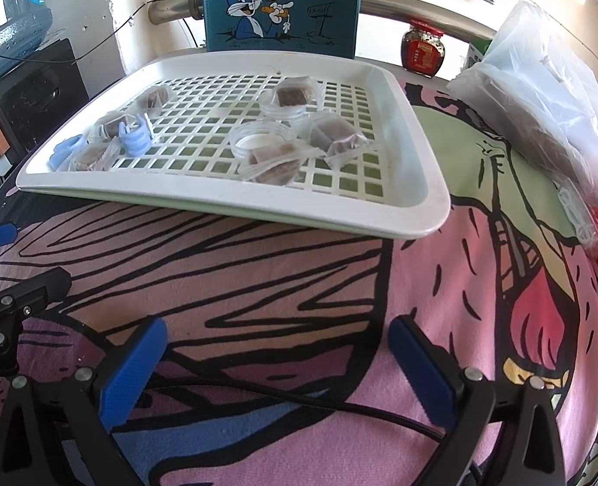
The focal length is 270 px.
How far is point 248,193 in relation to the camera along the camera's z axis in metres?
0.106

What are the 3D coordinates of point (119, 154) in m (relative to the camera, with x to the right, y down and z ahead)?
(-0.131, -0.065, 0.156)

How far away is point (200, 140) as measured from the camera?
173mm

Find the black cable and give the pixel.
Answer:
(324, 402)

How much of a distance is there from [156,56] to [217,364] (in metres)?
0.622

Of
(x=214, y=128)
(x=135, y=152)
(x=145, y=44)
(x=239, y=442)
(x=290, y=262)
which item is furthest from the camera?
(x=145, y=44)

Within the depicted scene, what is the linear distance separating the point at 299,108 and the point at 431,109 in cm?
18.0

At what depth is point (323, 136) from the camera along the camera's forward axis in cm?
15.1

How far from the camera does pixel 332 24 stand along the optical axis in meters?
0.303

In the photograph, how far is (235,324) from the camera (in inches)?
4.36

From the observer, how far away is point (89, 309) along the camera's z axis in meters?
0.105

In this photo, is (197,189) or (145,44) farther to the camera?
(145,44)

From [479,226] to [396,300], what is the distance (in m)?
0.092

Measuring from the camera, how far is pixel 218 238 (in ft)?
0.449

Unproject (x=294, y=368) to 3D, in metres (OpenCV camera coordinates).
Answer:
(-0.001, 0.051, 0.101)

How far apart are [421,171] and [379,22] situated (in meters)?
0.690

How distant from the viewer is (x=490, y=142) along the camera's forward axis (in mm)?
229

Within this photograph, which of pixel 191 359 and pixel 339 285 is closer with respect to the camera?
pixel 191 359
